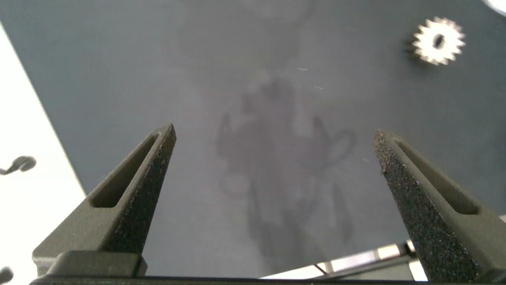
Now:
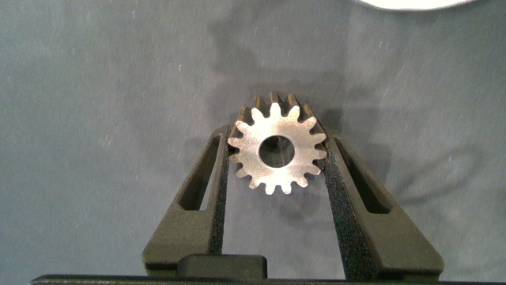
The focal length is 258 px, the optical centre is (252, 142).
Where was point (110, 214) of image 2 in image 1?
[325, 67]
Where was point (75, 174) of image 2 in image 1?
[323, 37]
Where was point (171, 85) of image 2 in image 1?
[397, 12]
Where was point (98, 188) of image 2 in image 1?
[330, 49]
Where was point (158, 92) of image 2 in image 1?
[389, 12]
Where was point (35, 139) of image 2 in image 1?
[318, 12]
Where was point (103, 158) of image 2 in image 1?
[343, 34]
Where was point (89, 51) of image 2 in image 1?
out of view
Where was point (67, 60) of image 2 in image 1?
out of view
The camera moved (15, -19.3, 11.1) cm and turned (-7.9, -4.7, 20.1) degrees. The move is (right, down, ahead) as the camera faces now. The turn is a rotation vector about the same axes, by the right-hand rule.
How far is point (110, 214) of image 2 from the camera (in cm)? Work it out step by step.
In image 1: (325, 67)
Lens distortion: small
Without the rotation = (325, 67) rotated by (7.9, 4.7, -20.1) degrees = (313, -2)
Disparity in y = -2 − 214 = -216 px
Pixels from centre = -2 − 142 = -144 px
Depth = (focal length × move down − pixels from centre × move ahead) / disparity = (258 × (-19.3) − (-144) × 11.1) / (-216) = (-4979.4 − (-1598.4)) / (-216) = -3381 / (-216) = 15.7 cm
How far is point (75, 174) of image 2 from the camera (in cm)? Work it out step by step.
In image 1: (323, 37)
Lens distortion: small
Without the rotation = (323, 37) rotated by (7.9, 4.7, -20.1) degrees = (301, -34)
Disparity in x = 301 − 75 = 226 px
Pixels from centre = 301 − 252 = 49 px
Depth = (focal length × move right − pixels from centre × move ahead) / disparity = (258 × 15 − 49 × 11.1) / 226 = (3870 − 543.9) / 226 = 3326.1 / 226 = 14.7 cm
